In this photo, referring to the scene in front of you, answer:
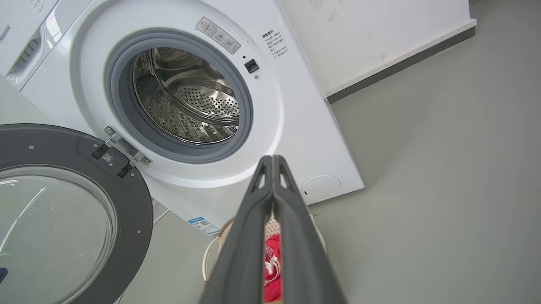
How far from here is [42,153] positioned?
1.395 feet

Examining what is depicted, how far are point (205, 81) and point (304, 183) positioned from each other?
0.562 metres

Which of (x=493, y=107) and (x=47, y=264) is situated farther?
(x=493, y=107)

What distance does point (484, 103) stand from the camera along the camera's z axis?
24.37 inches

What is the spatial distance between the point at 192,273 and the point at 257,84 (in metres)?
0.734

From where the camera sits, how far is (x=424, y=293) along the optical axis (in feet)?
1.334

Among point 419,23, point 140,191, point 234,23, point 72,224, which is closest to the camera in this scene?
point 234,23

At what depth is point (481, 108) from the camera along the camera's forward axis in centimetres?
61.4

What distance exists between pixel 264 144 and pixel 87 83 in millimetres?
435

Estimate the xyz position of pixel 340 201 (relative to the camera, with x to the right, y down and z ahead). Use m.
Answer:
(0.230, 0.165, 0.663)

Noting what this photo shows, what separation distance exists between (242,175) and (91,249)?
0.396m

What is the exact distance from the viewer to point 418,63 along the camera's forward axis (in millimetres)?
931

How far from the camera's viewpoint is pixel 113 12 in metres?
0.373

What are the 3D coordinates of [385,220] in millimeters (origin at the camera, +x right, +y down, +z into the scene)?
(313, 189, 548)

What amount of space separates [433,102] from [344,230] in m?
0.571

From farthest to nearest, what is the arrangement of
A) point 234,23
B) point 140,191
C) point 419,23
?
point 419,23, point 140,191, point 234,23

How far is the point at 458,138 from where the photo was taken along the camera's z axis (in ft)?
1.944

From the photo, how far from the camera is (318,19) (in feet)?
2.824

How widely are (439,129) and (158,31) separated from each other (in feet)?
2.656

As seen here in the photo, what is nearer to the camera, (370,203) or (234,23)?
(234,23)

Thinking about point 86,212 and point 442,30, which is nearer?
point 86,212

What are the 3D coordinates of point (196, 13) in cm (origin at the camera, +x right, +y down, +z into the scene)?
(-12.7, -24.3, 36.9)

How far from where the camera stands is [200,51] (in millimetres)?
409
